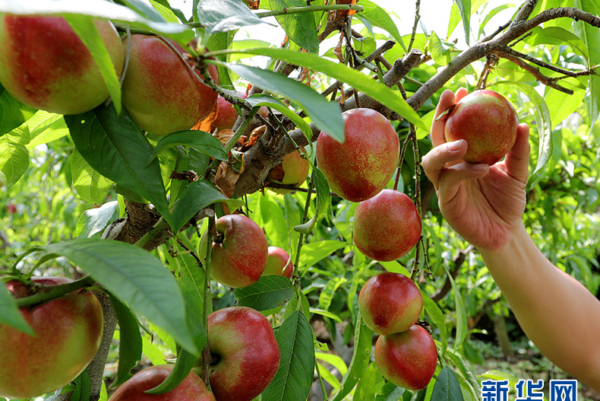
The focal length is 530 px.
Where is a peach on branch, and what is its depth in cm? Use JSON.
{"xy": [165, 87], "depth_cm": 33.3}
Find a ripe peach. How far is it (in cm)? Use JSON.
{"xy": [359, 155], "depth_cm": 43.5}
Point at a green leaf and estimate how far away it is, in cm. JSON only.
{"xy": [344, 77], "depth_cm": 30.8}
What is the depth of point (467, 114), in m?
0.57
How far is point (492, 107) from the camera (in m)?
0.56
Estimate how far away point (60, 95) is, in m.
0.30
